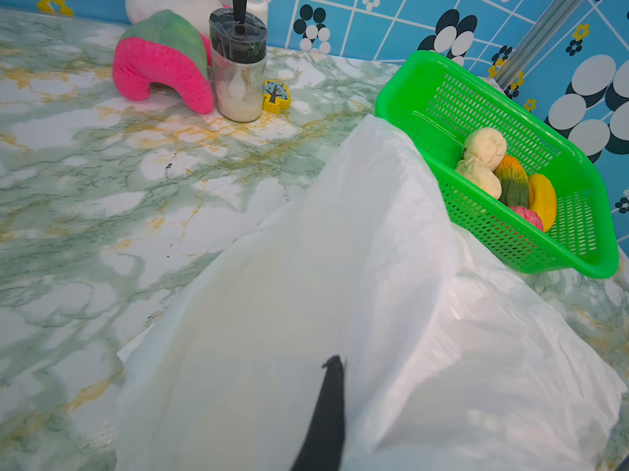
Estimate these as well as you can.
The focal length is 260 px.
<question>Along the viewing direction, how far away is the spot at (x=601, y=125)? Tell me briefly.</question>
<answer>52.9 cm from the camera.</answer>
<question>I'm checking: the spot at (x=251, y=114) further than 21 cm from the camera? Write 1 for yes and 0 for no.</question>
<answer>1</answer>
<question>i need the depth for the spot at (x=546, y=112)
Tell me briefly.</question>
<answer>Around 62.5 cm.</answer>
